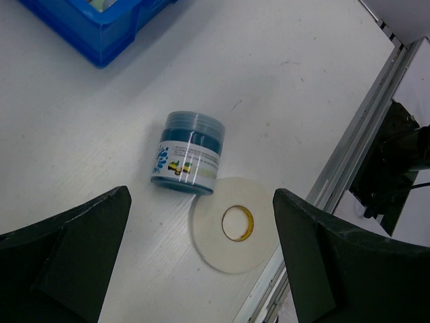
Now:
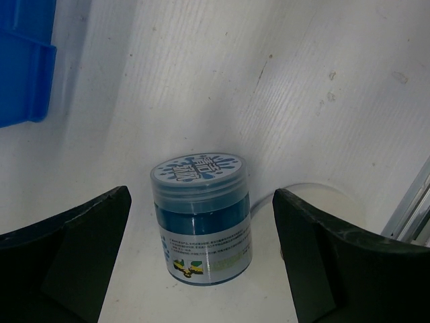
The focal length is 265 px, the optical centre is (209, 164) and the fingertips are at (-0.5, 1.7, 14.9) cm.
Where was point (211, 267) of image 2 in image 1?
[198, 171]
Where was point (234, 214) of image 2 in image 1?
[216, 146]
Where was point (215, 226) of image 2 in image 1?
[207, 144]
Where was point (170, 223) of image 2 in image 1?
[179, 135]
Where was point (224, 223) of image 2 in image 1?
[211, 146]
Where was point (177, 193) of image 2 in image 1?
[189, 118]
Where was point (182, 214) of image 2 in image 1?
[189, 130]
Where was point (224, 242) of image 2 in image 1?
[208, 158]
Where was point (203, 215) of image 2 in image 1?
[202, 134]
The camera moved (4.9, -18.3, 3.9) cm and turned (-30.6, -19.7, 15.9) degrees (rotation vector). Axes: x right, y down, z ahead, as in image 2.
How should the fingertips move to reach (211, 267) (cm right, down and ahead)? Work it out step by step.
Match in image 1: (198, 171)
Lens distortion: small
Without the rotation = (198, 171) rotated by (30.6, 19.7, -15.9) degrees = (278, 2)
Shift in y = 2 − 267 = -265 px
Pixels from centre = 2 − 164 = -162 px
Depth = (focal length × move down − pixels from centre × move ahead) / shift = (265 × (-18.3) − (-162) × 3.9) / (-265) = (-4849.5 − (-631.8)) / (-265) = -4217.7 / (-265) = 15.9 cm
Right of the camera = (x − centre x) × depth / focal length = (211 − 209) × 15.9 / 265 = 0.1 cm
Down from the camera = (y − centre y) × depth / focal length = (267 − 164) × 15.9 / 265 = 6.2 cm
From the fingertips = (right, down, depth) − fingertips = (0.1, 6.2, 15.9) − (-0.5, 1.7, 14.9) = (0.6, 4.5, 1.0) cm
Between the fingers? no
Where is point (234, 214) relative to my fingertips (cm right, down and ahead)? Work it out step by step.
Match in image 1: (216, 146)
Lens distortion: small
Without the rotation = (216, 146) rotated by (30.6, 19.7, -15.9) degrees = (294, -43)
Shift in y = -43 − 214 = -257 px
Pixels from centre = -43 − 164 = -207 px
Depth = (focal length × move down − pixels from centre × move ahead) / shift = (265 × (-18.3) − (-207) × 3.9) / (-257) = (-4849.5 − (-807.3)) / (-257) = -4042.2 / (-257) = 15.7 cm
Right of the camera = (x − centre x) × depth / focal length = (234 − 209) × 15.7 / 265 = 1.5 cm
Down from the camera = (y − centre y) × depth / focal length = (214 − 164) × 15.7 / 265 = 3.0 cm
From the fingertips = (right, down, depth) − fingertips = (1.5, 3.0, 15.7) − (-0.5, 1.7, 14.9) = (2.0, 1.3, 0.8) cm
Between the fingers? maybe
